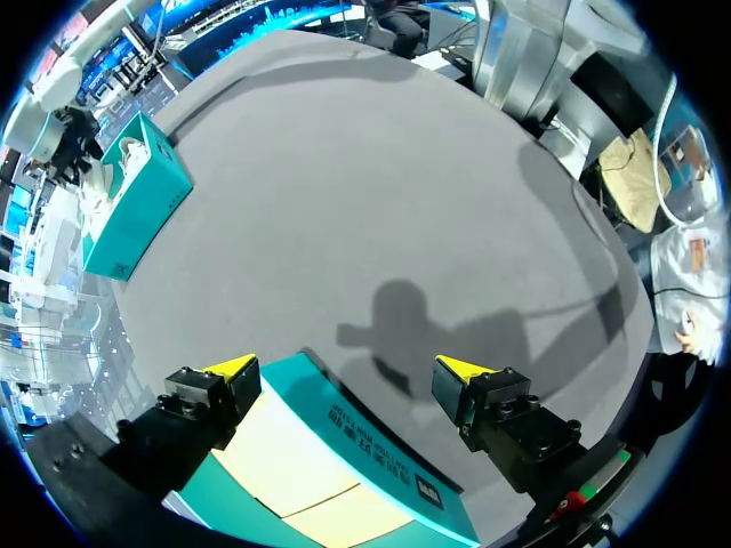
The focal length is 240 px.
Please identify which of pixel [314, 473] and pixel [266, 200] is nearest the camera.
It looks like pixel [314, 473] is nearer.

What's the distance between pixel [473, 89] and pixel [478, 243] (cm)?
Close to 72.9 centimetres.

Does pixel [473, 89] appear deeper in the image than pixel [276, 474]? (Y/N)
Y

Which lies at a shorter distance from the camera: pixel [478, 243] or pixel [251, 101]?
Looks like pixel [478, 243].

please estimate depth for pixel [449, 330]
Answer in cm.
I'd estimate 31.2 centimetres.

